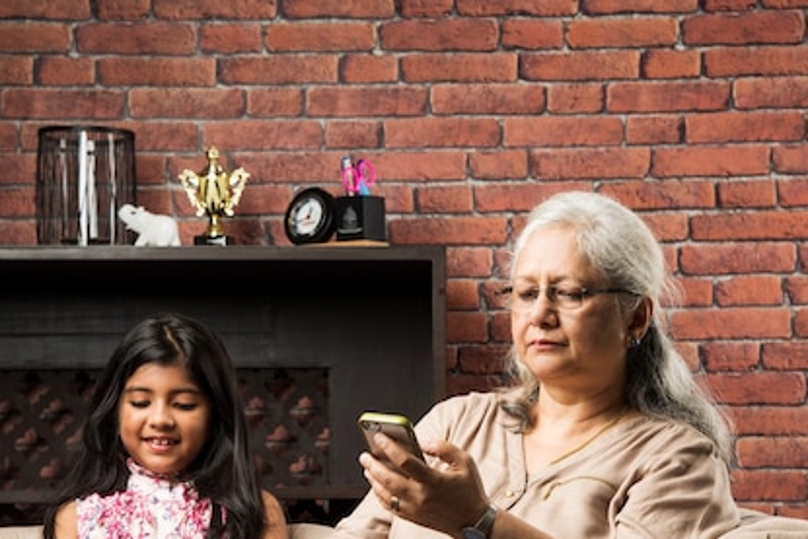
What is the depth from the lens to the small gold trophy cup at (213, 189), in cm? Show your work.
Edge pixels: (213, 146), (213, 244)
Real size across the view ≈ 22.0 cm
Size in pixels = 244 − 146 = 98 px
Focal length ≈ 1410 px
Depth = focal length × real size ÷ size in pixels = 1410 × 22.0 ÷ 98 = 316.5 cm
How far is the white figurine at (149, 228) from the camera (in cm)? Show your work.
Edge pixels: (120, 222), (177, 222)
Real size across the view ≈ 12.3 cm
Size in pixels = 177 − 120 = 57 px
Depth = focal length × real size ÷ size in pixels = 1410 × 12.3 ÷ 57 = 304.3 cm
